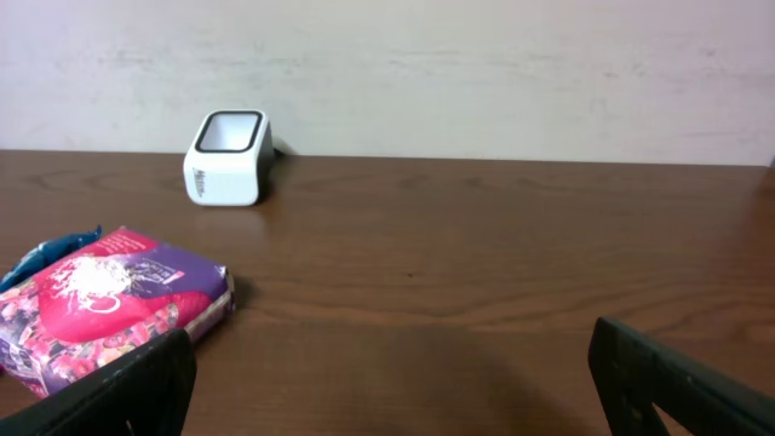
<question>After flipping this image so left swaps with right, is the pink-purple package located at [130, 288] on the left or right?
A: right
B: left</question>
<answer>A: right</answer>
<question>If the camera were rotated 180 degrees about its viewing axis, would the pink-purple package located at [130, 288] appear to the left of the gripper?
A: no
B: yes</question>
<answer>A: no</answer>
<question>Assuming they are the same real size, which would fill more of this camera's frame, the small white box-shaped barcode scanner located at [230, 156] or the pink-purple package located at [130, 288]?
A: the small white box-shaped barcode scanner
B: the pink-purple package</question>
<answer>B: the pink-purple package</answer>
